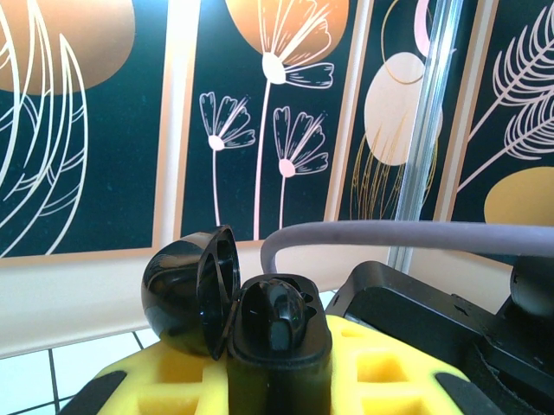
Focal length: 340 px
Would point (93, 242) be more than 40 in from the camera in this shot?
no

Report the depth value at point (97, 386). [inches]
2.4 in

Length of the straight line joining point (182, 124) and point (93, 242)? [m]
0.206 m

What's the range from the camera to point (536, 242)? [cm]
9.3 cm

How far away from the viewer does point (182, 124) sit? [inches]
19.7 in

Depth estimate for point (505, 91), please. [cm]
69.9 cm

